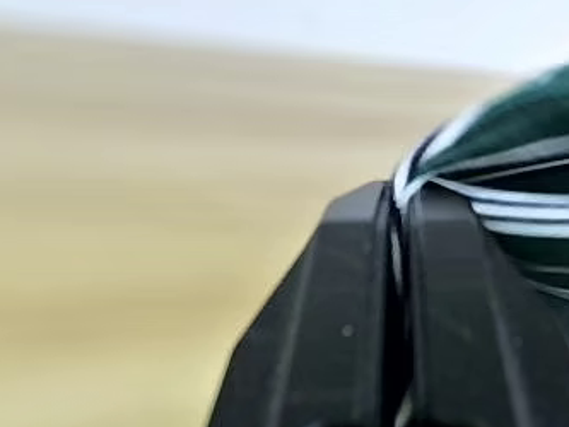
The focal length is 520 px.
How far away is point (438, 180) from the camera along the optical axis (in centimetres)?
8.1

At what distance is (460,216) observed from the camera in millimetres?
72

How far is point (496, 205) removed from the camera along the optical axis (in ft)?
0.265

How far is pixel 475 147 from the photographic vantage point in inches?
3.12

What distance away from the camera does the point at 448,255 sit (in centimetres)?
6.6

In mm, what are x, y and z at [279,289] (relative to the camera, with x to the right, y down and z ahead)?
(0, 9, 66)

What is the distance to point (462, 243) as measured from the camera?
0.222ft

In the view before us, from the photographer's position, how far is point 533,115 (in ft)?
0.252

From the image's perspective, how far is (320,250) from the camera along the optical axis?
7.0 cm

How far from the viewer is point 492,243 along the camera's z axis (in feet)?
0.222
